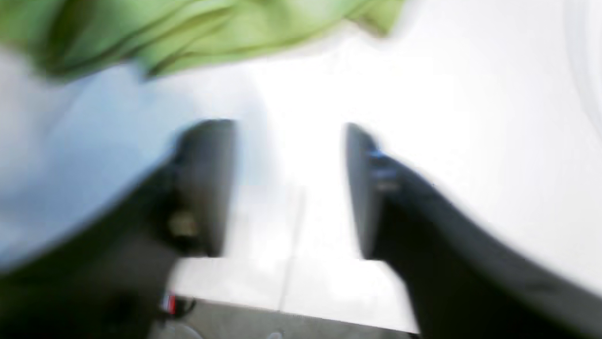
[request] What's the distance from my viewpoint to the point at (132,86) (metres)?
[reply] Depth: 0.17 m.
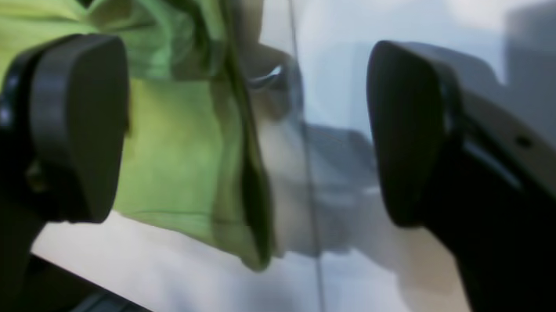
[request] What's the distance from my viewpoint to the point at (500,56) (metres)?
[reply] Depth: 0.11 m.
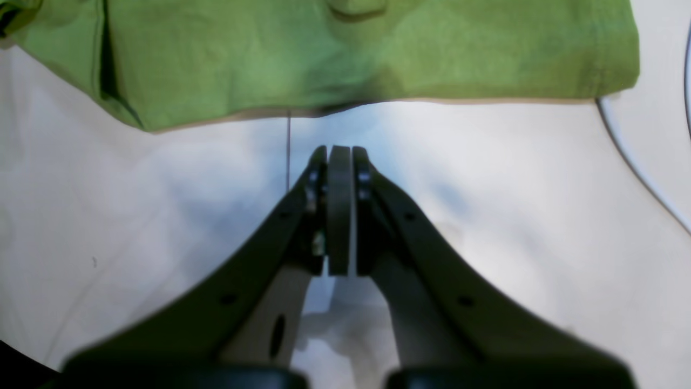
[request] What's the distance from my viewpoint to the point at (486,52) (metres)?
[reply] Depth: 0.14 m.
